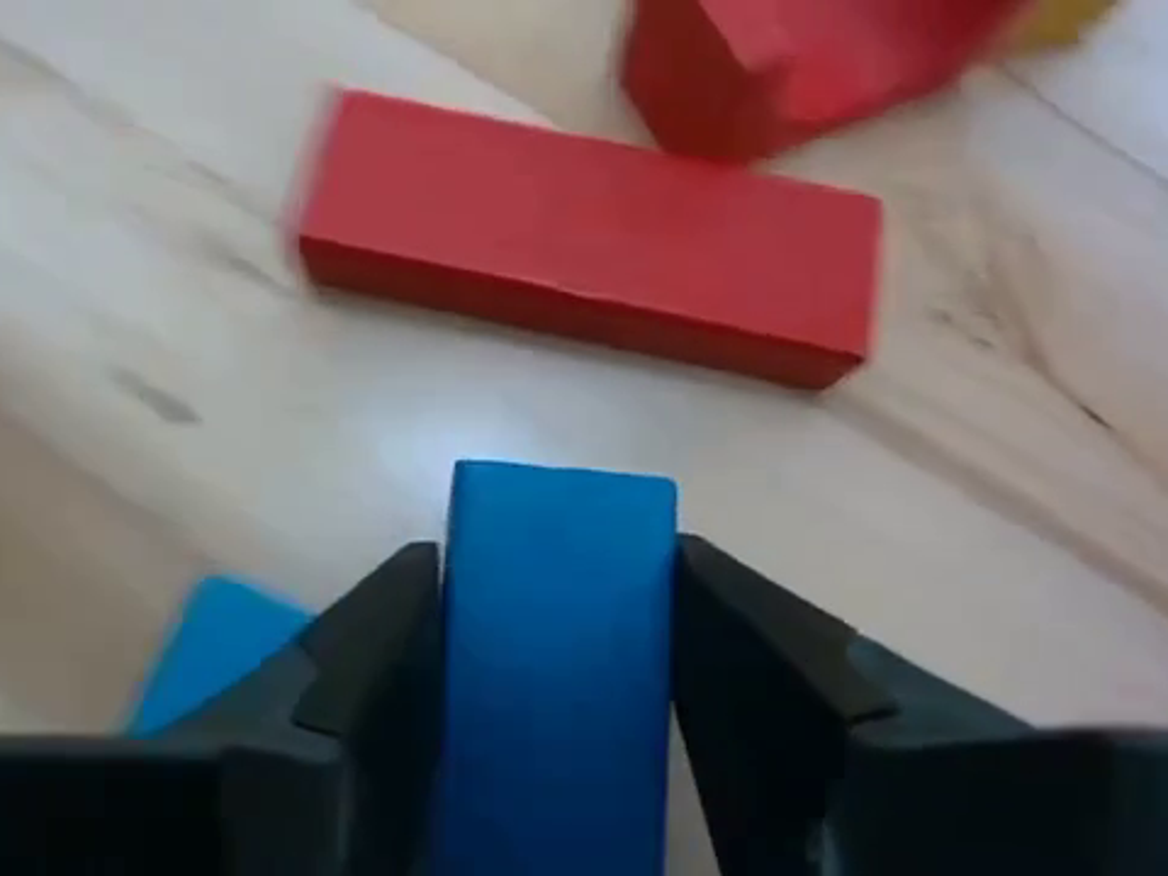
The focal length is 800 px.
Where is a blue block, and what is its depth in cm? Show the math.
Position in the image: (560, 556)
Edges: (446, 668), (667, 676)
Span in pixels = √((667 − 446)² + (676 − 668)²) = 221 px
Physical span ≈ 2.5 cm
Depth = focal length × physical span ÷ span in pixels = 800 × 2.5 ÷ 221 = 9.0 cm
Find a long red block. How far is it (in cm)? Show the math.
Position in the image: (521, 227)
Edges: (310, 183), (872, 299)
Span in pixels = √((872 − 310)² + (299 − 183)²) = 574 px
Physical span ≈ 8.8 cm
Depth = focal length × physical span ÷ span in pixels = 800 × 8.8 ÷ 574 = 12.3 cm
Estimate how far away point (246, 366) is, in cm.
13.0
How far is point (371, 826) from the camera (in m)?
0.07
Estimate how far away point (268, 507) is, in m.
0.12
